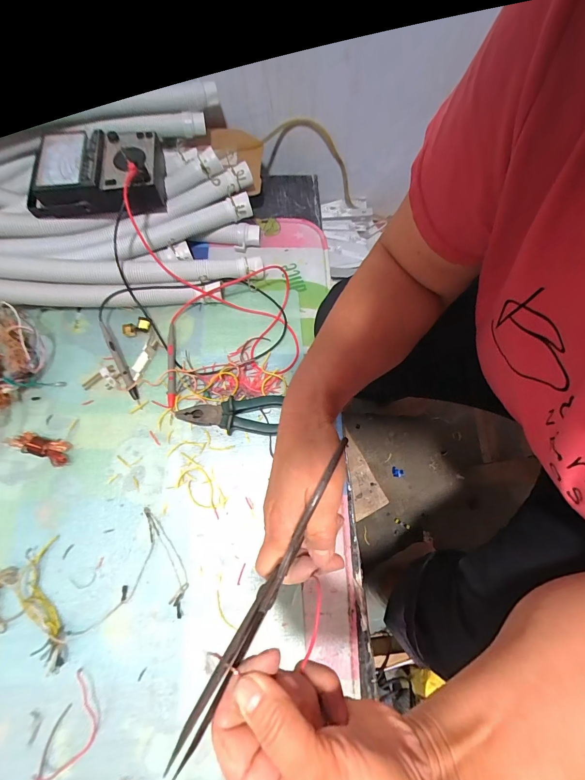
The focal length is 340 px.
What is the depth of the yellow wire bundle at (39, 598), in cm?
39.9
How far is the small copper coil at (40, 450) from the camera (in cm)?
45.3
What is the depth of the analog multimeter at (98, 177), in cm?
47.2
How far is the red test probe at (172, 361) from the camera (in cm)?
48.7
